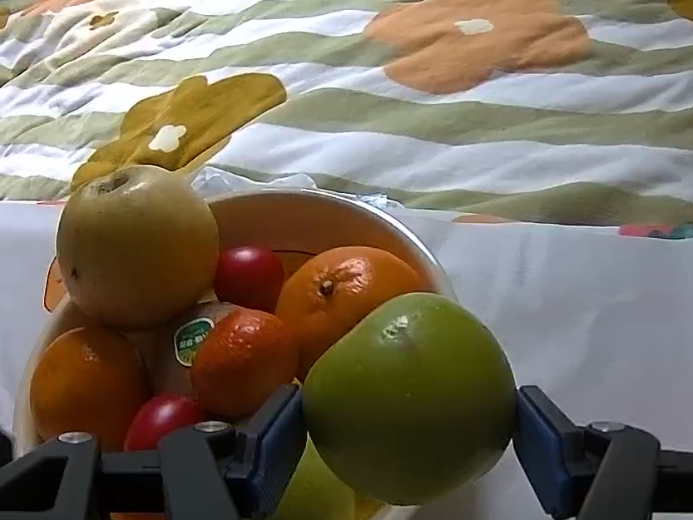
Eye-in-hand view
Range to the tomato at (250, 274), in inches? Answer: approximately 10.7 in
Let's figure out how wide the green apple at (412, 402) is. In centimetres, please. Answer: approximately 4.5 cm
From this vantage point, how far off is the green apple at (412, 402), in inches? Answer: approximately 4.7 in
